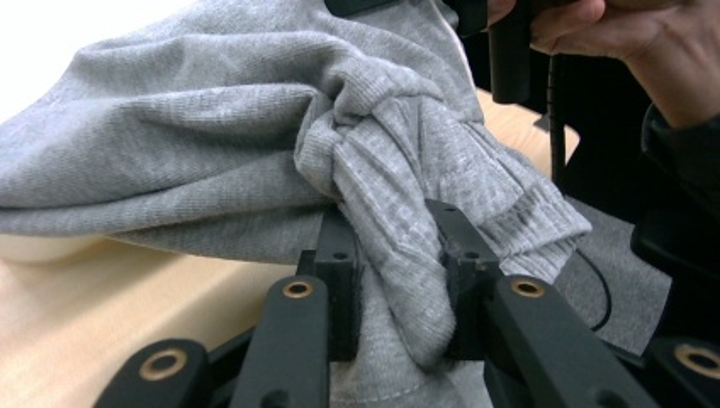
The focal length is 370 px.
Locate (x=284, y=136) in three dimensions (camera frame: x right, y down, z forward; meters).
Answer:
(-0.021, -0.019, 0.104)

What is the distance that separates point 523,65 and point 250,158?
0.208 metres

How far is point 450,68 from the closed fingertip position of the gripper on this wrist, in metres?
0.071

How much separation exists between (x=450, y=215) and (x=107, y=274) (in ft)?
0.734

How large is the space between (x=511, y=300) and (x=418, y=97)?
0.208 feet

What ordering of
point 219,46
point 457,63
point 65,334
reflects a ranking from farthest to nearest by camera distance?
point 65,334, point 457,63, point 219,46

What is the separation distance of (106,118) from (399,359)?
0.098 m

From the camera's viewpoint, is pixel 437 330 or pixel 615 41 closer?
pixel 437 330

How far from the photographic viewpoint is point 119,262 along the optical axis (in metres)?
0.230

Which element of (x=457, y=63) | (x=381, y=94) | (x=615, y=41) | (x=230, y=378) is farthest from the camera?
(x=615, y=41)

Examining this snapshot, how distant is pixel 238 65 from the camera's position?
10.9cm

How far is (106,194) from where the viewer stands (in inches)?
4.25

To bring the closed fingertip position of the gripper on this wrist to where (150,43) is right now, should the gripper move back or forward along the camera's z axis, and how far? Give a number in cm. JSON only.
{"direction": "forward", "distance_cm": 2.0}

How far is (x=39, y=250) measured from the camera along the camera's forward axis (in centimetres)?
21.1

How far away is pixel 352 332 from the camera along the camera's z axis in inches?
3.12

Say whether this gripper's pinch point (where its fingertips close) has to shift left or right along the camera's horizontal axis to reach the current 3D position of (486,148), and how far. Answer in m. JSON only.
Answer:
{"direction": "right", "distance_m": 0.032}

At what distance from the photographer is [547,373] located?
51 millimetres

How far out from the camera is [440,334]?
0.077 meters

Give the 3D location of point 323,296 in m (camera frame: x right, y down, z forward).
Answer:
(-0.007, 0.017, 0.068)

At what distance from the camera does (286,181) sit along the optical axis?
10.4cm

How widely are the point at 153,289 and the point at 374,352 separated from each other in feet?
0.632

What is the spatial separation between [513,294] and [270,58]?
0.284 ft

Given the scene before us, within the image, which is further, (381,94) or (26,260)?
(26,260)

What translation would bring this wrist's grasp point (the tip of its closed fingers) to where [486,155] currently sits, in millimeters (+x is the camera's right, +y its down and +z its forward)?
(30, -23, 2)

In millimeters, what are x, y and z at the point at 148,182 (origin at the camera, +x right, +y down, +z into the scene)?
(-61, -6, 106)

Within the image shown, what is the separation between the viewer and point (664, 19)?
213mm
